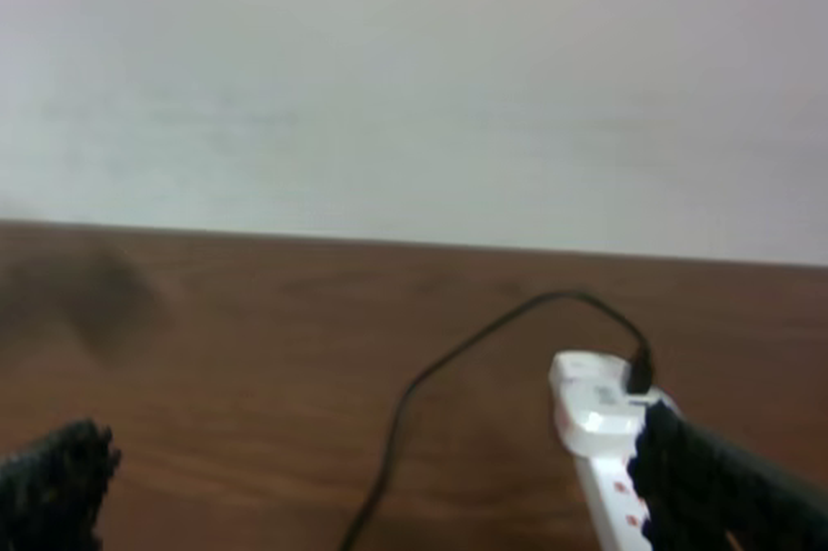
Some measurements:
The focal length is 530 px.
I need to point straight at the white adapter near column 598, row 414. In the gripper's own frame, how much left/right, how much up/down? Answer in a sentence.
To line the gripper up with the white adapter near column 598, row 414 in its own frame, it should move 5.9 in right and 5.9 in down.

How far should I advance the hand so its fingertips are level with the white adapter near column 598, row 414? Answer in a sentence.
Projected onto the approach axis, the distance from the fingertips to the white adapter near column 598, row 414 comes to 7.7 in.

